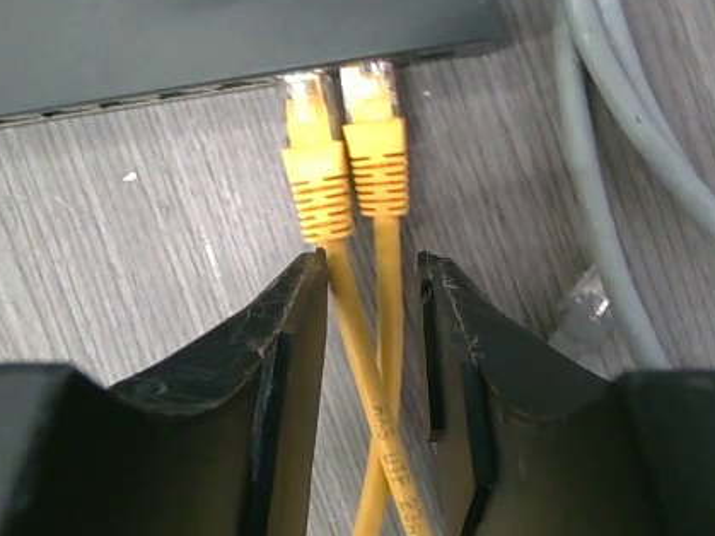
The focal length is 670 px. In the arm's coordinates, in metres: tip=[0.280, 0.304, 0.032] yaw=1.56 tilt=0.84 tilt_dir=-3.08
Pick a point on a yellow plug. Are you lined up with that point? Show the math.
Yellow plug: pixel (316, 159)
Where the gripper would land, going straight down: (374, 270)
Offset right in the image: about -0.012 m
Offset up in the image: about 0.026 m
Image right, in the arm's axes = (cos(yaw), sin(yaw)) = (cos(1.56), sin(1.56)) = (0.011, 1.000)
Image up, in the arm's axes = (-sin(yaw), cos(yaw)) = (-1.000, 0.011)
Move = offset right * image right + offset up * image up = -0.012 * (0.011, 1.000) + 0.026 * (-1.000, 0.011) = (-0.026, -0.012) m
New position = tip + move = (0.280, 0.304) + (-0.026, -0.012) = (0.254, 0.292) m
Distance to move = sqrt((-0.026)^2 + (-0.012)^2) = 0.029 m
Lined up (within 0.02 m)? 0.029 >= 0.02, so no
